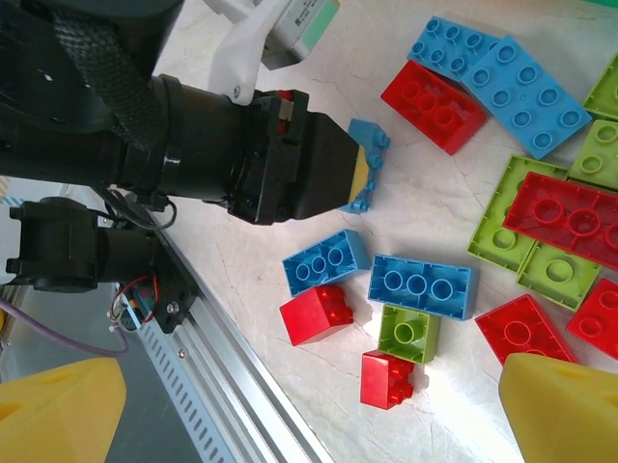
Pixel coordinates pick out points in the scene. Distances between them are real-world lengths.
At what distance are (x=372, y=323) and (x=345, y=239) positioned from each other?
0.07 m

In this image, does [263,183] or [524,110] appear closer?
[263,183]

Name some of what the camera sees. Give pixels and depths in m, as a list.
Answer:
- metal rail [241,386]: 0.351 m

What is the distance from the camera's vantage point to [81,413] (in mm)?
78

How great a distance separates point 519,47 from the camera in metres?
0.20

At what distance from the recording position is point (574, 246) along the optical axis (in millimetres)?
181

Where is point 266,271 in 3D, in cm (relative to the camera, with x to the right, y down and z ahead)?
(-3.4, 3.5, 34.7)

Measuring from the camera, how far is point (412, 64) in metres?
0.26

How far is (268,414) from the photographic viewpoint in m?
0.33

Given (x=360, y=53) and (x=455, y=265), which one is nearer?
(x=455, y=265)

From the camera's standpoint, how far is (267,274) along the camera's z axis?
346 millimetres

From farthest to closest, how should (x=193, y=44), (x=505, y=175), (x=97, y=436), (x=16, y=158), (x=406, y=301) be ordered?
(x=193, y=44) > (x=406, y=301) > (x=505, y=175) > (x=16, y=158) > (x=97, y=436)

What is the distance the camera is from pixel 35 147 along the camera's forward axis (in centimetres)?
14.3

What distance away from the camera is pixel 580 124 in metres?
0.20

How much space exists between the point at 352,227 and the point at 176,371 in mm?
264

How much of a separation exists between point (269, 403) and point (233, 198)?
0.21m

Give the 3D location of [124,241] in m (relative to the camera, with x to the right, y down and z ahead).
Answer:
(-0.197, 0.010, 0.413)

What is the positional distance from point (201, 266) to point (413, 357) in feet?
0.82
